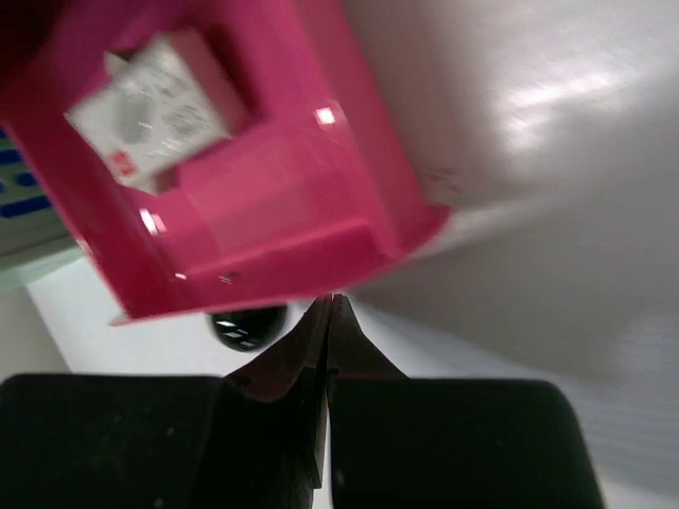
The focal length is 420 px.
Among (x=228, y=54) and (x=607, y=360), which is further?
(x=228, y=54)

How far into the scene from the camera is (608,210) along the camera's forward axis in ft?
0.308

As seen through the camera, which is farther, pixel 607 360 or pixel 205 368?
pixel 205 368

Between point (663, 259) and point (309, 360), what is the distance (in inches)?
3.18

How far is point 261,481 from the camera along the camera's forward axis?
0.163 feet

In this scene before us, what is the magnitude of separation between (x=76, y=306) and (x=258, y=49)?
359 mm

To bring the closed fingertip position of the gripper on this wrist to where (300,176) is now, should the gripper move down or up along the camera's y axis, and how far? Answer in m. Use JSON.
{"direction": "up", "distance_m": 0.044}

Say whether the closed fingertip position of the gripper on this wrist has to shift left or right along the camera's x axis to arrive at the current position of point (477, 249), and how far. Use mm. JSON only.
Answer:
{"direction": "right", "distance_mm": 42}

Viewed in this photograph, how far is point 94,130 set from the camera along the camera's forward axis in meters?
0.136

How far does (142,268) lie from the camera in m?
0.207

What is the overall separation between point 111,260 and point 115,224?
0.018m

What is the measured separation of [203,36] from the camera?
0.440ft

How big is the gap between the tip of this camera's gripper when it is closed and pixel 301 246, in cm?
2.4

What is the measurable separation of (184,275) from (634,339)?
0.602ft

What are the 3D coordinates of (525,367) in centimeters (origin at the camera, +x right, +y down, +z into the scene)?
(5.2, 3.4, 12.2)

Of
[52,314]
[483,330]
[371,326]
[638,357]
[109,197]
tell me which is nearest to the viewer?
[638,357]

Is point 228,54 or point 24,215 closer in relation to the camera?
point 228,54

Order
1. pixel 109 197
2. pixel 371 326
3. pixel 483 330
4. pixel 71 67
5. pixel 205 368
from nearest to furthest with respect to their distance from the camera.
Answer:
pixel 483 330 < pixel 371 326 < pixel 71 67 < pixel 109 197 < pixel 205 368

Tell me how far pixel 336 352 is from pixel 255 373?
2.0cm

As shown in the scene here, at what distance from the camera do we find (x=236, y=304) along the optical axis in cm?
14.1

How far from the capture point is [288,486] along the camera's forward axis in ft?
0.210

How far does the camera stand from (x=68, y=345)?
0.460 m

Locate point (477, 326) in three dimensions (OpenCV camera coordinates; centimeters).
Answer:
(3.9, 2.3, 12.7)

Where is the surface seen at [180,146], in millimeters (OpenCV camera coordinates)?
(-52, -33, 129)

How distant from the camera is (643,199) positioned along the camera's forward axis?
0.089m

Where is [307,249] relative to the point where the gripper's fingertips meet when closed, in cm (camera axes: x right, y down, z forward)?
(-0.9, -2.0, -0.1)
